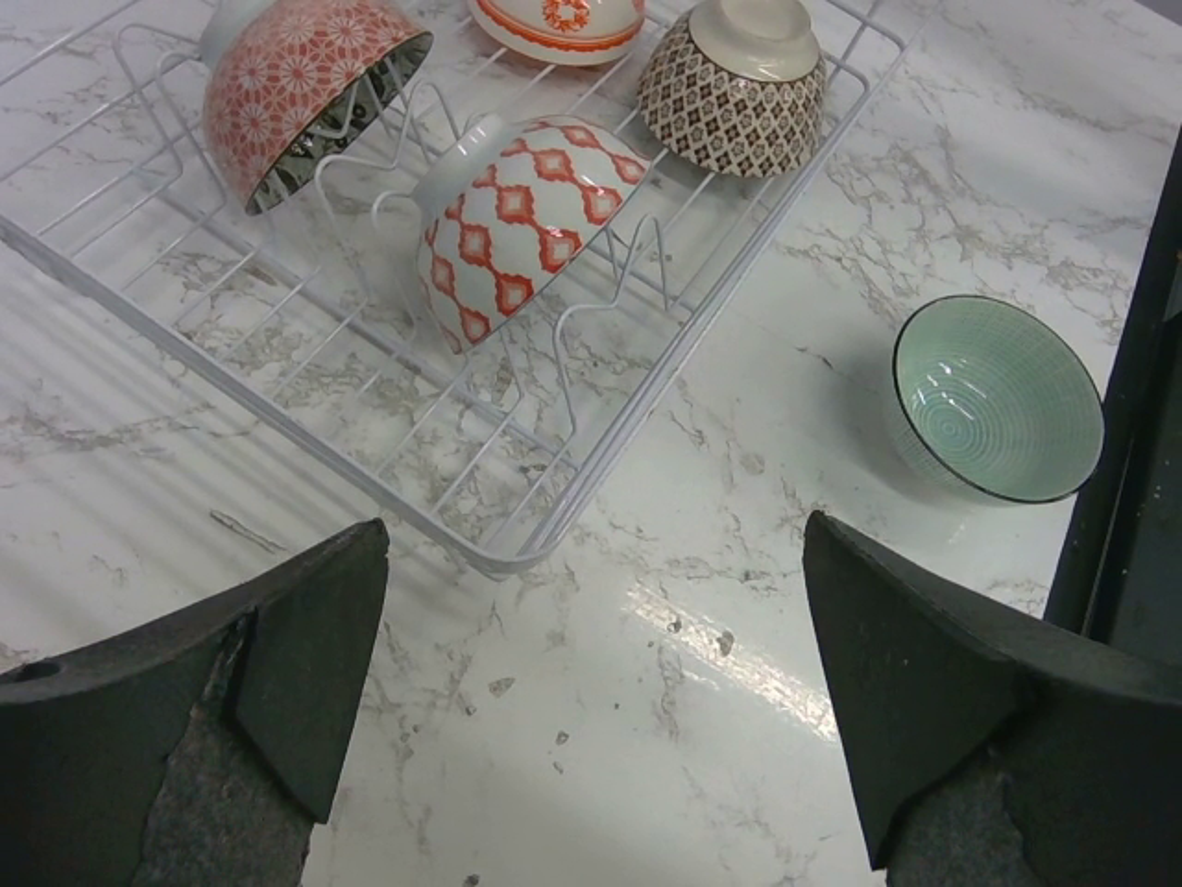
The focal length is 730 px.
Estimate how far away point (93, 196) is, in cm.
37.0
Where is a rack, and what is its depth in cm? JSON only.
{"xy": [289, 305], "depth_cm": 36.4}
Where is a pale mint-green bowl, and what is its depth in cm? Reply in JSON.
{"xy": [994, 416], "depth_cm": 38.6}
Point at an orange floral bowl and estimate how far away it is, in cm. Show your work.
Position in the image: (560, 32)
Edges: (490, 33), (638, 33)
Size in the image = 638 - 490 = 148 px
Real size ≈ 8.9 cm
Depth = focal length · real size / size in the image = 730 · 8.9 / 148 = 43.9 cm
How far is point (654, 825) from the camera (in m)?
0.299
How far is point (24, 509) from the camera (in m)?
0.305
